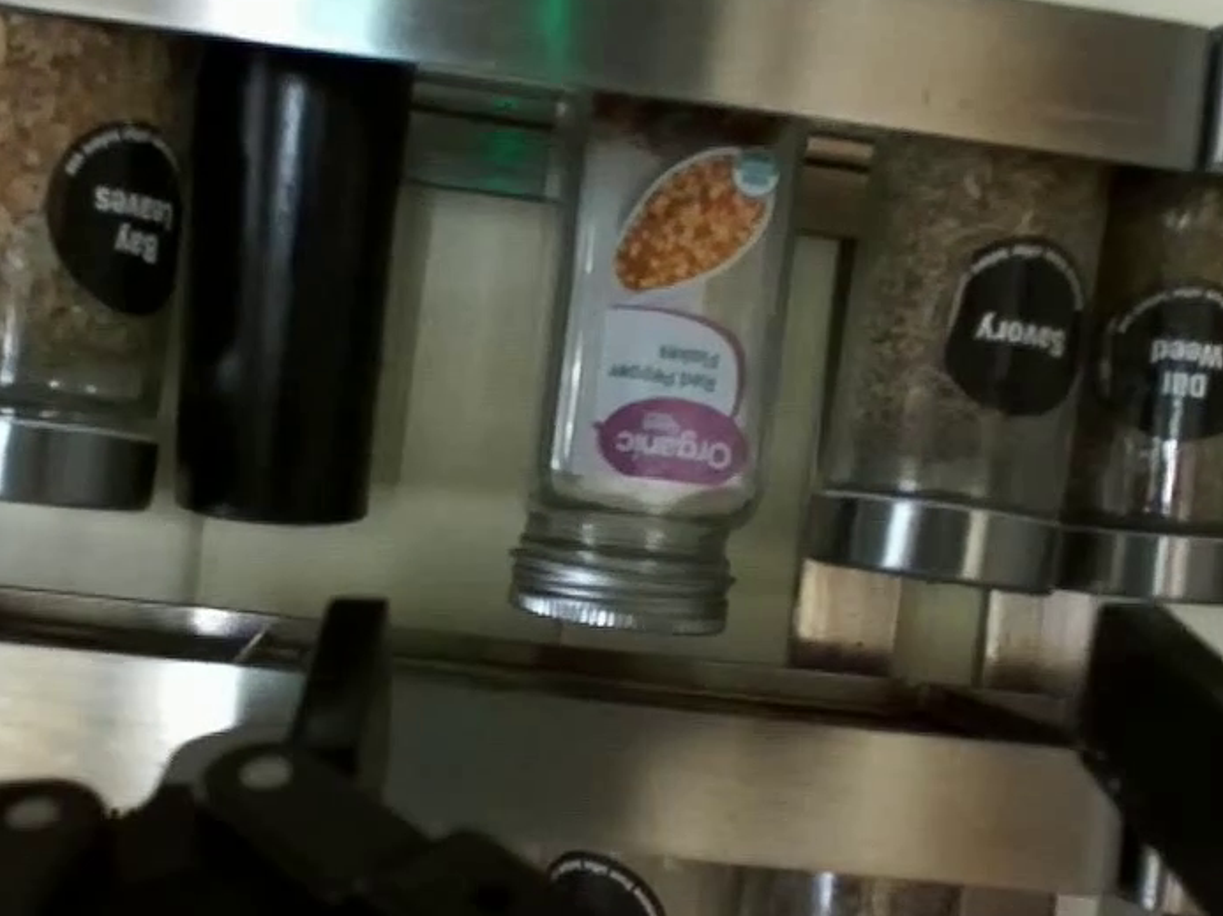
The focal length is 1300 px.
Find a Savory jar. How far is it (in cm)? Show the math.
Location: (962, 337)
Opposite edges: (838, 346), (1080, 379)
Size in the image = √((1080 − 838)² + (379 − 346)²) = 244 px
True size ≈ 4.2 cm
Distance from the camera = focal length × true size ÷ size in the image = 1300 × 4.2 ÷ 244 = 22.4 cm
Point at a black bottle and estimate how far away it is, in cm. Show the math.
Location: (292, 286)
Opposite edges: (187, 277), (386, 296)
Size in the image = √((386 − 187)² + (296 − 277)²) = 200 px
True size ≈ 3.5 cm
Distance from the camera = focal length × true size ÷ size in the image = 1300 × 3.5 ÷ 200 = 22.8 cm
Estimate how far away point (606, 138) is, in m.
0.226
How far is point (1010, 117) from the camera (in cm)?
21.3
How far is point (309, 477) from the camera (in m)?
0.229
